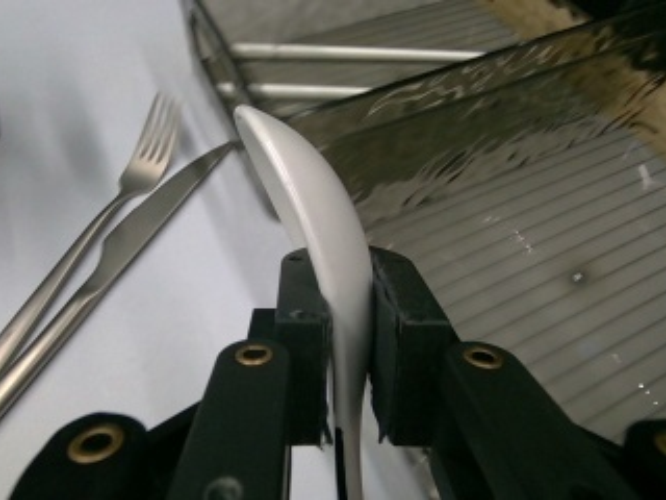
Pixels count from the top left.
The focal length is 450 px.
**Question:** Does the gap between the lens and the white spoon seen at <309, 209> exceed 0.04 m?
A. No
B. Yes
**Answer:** B

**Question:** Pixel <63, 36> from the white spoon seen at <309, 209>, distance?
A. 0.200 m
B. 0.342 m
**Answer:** B

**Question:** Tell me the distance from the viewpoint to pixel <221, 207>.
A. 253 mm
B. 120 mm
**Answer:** A

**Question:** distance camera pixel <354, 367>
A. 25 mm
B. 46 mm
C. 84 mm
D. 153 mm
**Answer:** C

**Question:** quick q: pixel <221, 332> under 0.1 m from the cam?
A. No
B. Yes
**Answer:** A

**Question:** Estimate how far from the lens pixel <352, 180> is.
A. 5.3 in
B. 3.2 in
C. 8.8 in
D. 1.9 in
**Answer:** C

